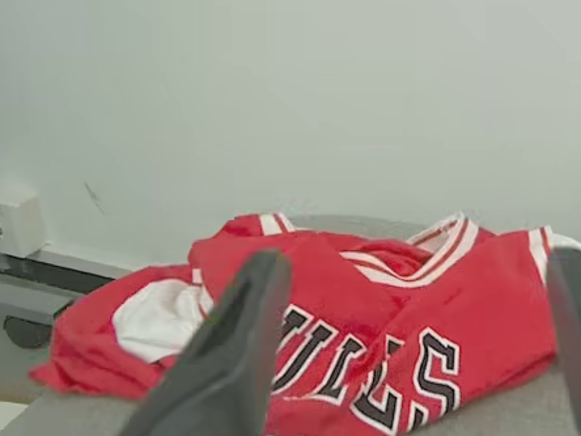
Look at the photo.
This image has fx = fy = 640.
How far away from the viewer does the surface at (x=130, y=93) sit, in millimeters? Around 888 mm
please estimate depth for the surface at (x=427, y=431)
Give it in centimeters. Around 29.8 cm
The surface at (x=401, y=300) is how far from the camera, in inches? Around 13.7 in
